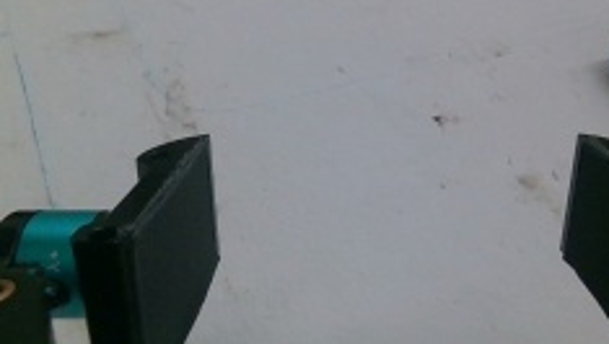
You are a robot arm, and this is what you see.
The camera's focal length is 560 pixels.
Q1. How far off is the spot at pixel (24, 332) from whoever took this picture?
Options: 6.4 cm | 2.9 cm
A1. 6.4 cm

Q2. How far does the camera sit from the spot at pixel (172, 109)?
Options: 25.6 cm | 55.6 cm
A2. 25.6 cm

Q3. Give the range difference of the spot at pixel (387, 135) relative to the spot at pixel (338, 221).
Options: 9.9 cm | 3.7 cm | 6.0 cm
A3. 3.7 cm

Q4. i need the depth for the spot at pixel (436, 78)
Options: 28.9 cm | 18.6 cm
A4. 28.9 cm

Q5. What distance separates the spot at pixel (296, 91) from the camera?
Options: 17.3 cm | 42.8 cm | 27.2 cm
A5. 27.2 cm

